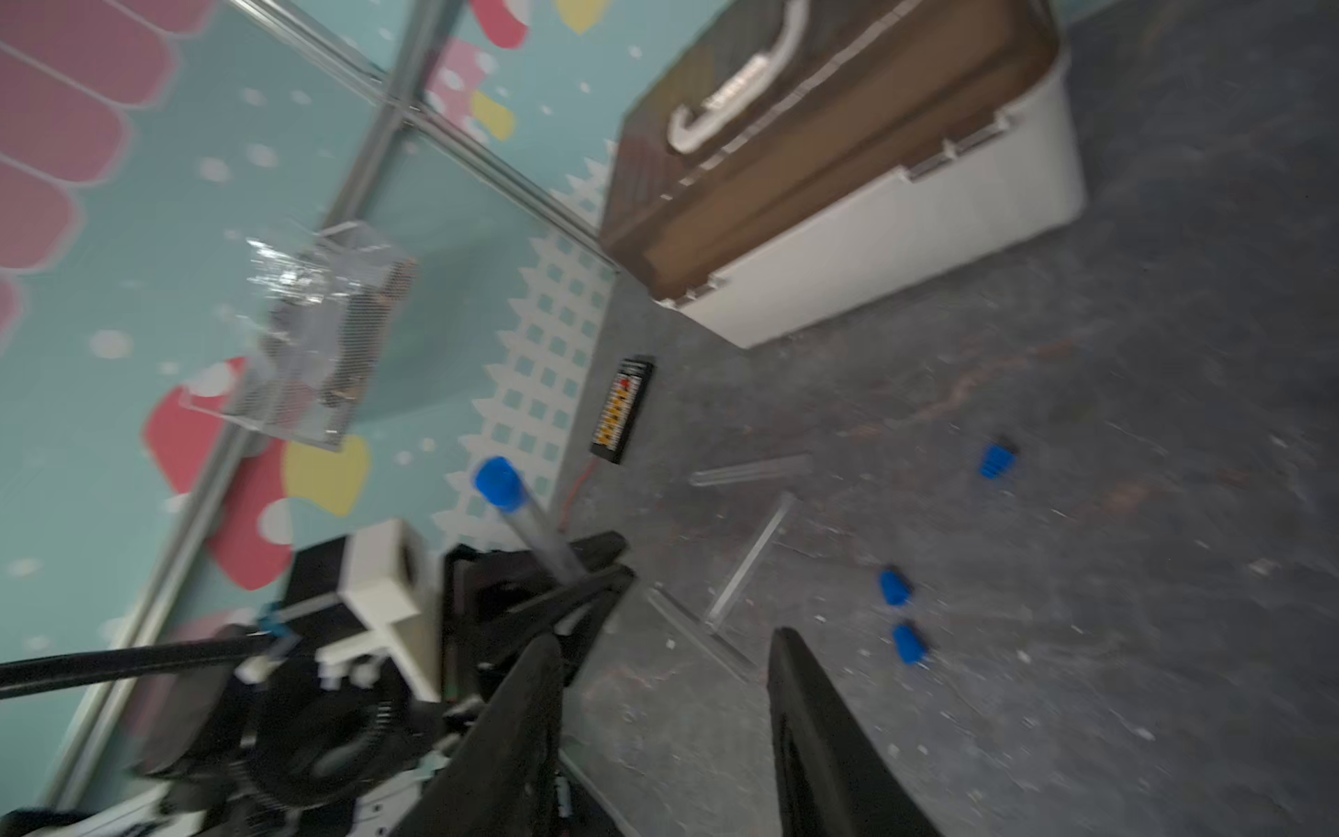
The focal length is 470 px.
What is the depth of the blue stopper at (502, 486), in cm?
19.0
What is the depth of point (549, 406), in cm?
87.4
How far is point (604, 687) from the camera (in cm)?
53.8
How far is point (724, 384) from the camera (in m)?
0.56
